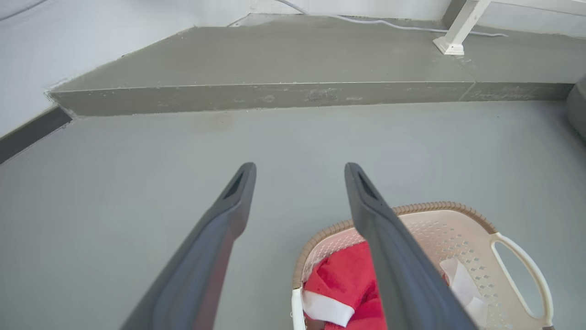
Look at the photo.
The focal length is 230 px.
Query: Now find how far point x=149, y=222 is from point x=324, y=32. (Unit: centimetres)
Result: 66.5 centimetres
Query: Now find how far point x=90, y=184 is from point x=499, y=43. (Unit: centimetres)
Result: 126.0 centimetres
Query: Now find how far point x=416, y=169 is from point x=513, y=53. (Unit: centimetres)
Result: 64.4 centimetres
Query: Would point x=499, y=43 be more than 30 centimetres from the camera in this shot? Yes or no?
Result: Yes
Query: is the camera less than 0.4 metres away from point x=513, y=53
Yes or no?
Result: No
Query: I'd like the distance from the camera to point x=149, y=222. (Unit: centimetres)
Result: 40.1 centimetres
